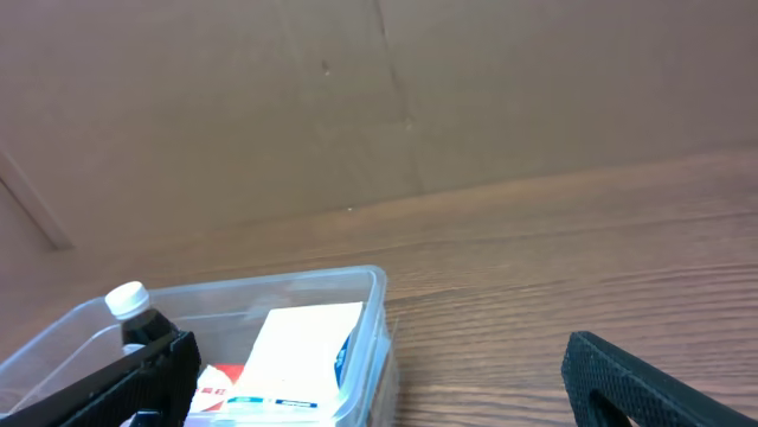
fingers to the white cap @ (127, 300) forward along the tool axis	196 millimeters
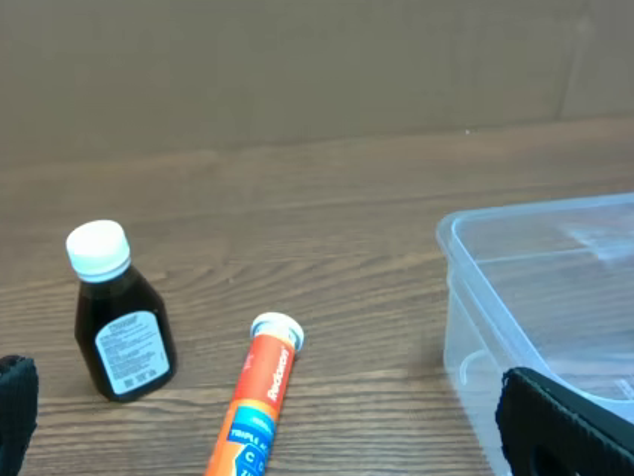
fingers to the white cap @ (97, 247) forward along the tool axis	147 millimeters
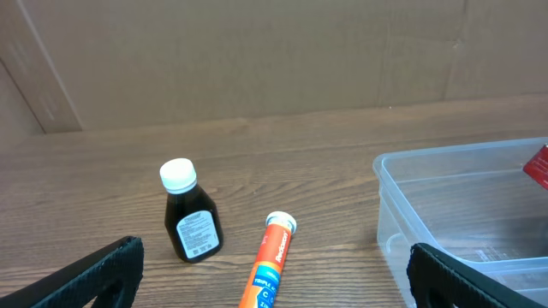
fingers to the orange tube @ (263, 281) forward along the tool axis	95 millimeters
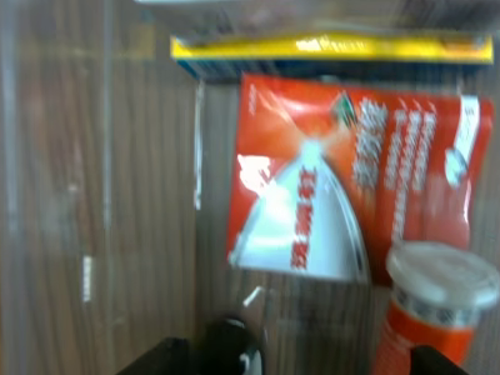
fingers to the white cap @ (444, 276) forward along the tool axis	29 millimeters
